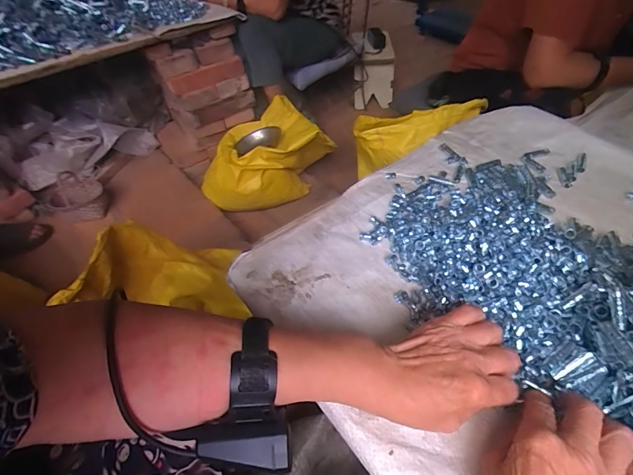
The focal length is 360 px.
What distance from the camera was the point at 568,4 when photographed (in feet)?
2.873

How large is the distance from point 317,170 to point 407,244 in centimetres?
104.8

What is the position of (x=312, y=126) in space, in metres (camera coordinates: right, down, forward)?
(-0.014, -0.354, 1.161)

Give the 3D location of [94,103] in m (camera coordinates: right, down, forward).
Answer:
(-0.823, -0.496, 1.353)

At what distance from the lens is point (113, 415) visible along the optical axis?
26.9 centimetres

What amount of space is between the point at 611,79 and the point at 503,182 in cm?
54.7

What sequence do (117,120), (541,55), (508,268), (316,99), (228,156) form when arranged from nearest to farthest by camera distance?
1. (508,268)
2. (541,55)
3. (228,156)
4. (117,120)
5. (316,99)

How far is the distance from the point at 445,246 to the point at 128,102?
1.336m

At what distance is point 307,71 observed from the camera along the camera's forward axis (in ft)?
4.862

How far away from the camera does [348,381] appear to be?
0.952ft

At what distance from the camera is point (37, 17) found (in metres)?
0.963

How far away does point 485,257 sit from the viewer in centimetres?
40.7

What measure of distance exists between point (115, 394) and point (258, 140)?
1.132 meters

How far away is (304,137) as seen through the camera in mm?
1144

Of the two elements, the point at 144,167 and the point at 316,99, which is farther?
the point at 316,99

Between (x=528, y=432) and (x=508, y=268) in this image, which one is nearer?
(x=528, y=432)

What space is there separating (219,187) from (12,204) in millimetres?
658

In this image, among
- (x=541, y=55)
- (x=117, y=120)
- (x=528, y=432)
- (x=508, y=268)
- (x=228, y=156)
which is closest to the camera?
(x=528, y=432)

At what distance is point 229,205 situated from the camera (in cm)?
124.6

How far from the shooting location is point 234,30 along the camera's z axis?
1.189m

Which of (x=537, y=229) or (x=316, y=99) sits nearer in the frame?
(x=537, y=229)

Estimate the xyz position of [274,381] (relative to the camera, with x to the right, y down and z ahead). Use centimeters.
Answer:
(-3.2, 11.1, 28.1)

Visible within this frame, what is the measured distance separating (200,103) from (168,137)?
0.350 metres
